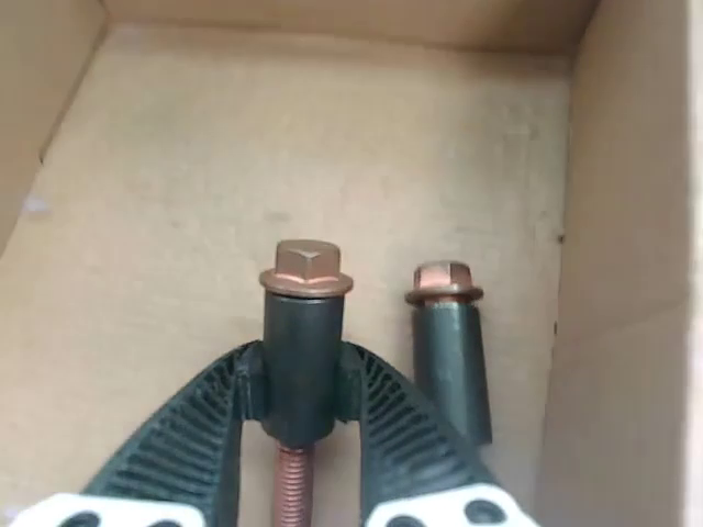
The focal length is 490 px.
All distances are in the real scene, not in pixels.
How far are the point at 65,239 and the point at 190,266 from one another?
0.179ft

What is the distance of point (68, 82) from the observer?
0.21 meters

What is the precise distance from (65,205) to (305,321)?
0.470ft

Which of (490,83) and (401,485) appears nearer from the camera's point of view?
(401,485)

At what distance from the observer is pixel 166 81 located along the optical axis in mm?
213

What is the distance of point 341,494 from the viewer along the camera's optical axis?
151 millimetres

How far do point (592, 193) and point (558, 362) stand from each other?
0.174 ft

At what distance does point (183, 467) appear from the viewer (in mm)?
83

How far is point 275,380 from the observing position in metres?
0.11

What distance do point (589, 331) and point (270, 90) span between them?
150mm

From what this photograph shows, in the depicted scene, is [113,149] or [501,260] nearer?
[501,260]

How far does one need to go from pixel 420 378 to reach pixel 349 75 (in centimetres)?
12.6

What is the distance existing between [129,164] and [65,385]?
88 mm

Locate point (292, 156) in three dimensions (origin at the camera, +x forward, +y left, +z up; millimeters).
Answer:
(193, 26, 42)

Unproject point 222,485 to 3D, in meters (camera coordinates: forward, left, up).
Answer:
(0.083, 0.023, -0.037)

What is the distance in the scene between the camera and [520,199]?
176 millimetres

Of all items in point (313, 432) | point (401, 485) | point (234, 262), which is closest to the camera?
point (401, 485)

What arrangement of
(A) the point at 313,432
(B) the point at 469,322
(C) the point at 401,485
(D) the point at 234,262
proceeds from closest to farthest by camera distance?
(C) the point at 401,485 < (A) the point at 313,432 < (B) the point at 469,322 < (D) the point at 234,262

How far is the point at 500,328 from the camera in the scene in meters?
0.16

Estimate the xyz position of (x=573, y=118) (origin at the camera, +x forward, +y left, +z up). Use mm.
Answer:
(182, -78, 53)

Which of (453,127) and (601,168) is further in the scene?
(453,127)

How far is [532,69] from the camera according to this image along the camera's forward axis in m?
0.19

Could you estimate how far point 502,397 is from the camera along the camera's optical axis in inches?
6.13
